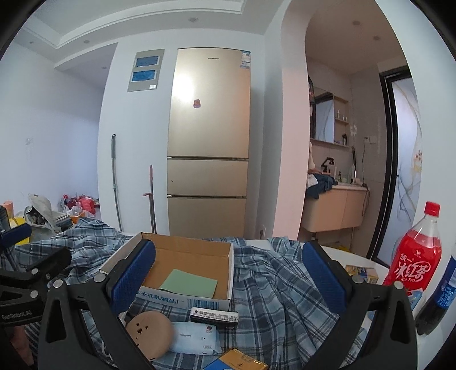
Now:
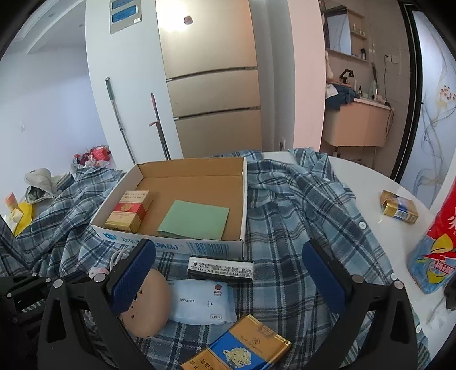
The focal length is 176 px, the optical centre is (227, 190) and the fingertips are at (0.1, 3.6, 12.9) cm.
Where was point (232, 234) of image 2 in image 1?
[221, 296]
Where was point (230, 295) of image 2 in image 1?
[218, 336]
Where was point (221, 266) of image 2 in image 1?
[216, 314]
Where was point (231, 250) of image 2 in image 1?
[221, 306]
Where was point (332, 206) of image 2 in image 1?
[298, 279]
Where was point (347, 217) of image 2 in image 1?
[309, 286]
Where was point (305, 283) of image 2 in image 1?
[276, 330]
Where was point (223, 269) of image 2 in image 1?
[216, 316]
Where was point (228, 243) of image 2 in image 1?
[219, 301]
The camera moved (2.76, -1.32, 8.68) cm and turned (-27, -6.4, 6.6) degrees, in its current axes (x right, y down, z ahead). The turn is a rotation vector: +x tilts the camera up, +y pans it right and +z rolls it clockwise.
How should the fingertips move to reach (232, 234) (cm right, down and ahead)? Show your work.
Same point in image 1: (221, 296)
Lens distortion: too large to triangulate
Depth ≈ 23.7 cm
Right of the camera ≈ 0.8 cm
Down from the camera ≈ 6.2 cm
Offset = (right, down, depth) − fingertips = (0.8, 6.2, 23.7) − (0.1, 3.6, 12.9) = (0.7, 2.6, 10.8) cm
Between the fingers? no
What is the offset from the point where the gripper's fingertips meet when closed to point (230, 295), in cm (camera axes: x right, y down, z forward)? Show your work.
Same point in image 1: (218, 336)
Lens distortion: too large to triangulate
Depth ≈ 14.8 cm
Right of the camera ≈ 0.3 cm
Down from the camera ≈ 10.3 cm
Offset = (right, down, depth) − fingertips = (0.3, 10.3, 14.8) − (0.1, 3.6, 12.9) = (0.2, 6.7, 1.9) cm
Between the fingers? no
